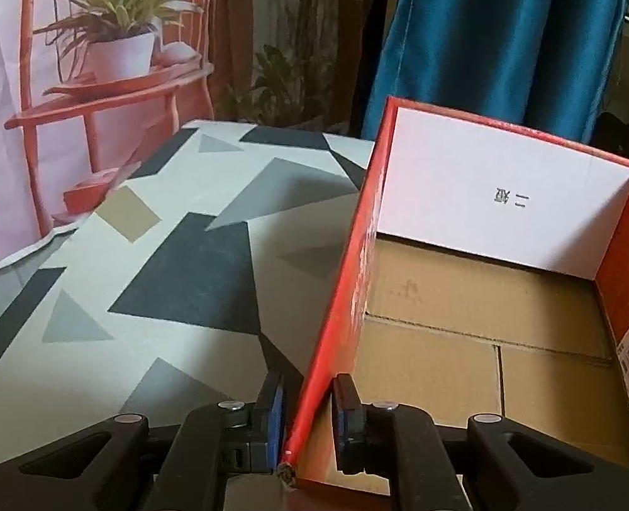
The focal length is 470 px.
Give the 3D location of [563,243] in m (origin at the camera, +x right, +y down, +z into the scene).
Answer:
(0.202, -0.011, 0.348)

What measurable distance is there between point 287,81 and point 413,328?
0.95 m

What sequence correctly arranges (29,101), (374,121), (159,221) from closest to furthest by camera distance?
(159,221) < (374,121) < (29,101)

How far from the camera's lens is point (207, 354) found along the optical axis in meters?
0.28

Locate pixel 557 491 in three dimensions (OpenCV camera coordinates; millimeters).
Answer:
(39, 37, 61)

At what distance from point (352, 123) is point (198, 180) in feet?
3.09

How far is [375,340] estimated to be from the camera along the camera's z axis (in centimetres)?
29.7

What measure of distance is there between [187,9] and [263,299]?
805 millimetres

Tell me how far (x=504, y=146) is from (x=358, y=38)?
102.6 cm

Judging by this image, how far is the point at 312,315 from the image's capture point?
1.055ft

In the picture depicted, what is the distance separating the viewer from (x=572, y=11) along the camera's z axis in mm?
477

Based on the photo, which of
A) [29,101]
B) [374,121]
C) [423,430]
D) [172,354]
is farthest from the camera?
[29,101]

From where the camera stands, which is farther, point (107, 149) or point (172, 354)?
point (107, 149)

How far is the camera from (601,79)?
54.0cm

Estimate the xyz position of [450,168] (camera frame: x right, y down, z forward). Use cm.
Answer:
(10.1, -6.5, 34.0)

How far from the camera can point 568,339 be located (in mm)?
303

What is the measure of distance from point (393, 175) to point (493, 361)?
0.509 ft

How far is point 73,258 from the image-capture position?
1.144 ft

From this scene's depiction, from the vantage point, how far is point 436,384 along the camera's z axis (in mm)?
269

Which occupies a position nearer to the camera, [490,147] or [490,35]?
[490,147]

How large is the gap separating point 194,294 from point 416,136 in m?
0.20

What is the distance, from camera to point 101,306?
31.0 centimetres

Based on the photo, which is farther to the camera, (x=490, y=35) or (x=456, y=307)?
(x=490, y=35)
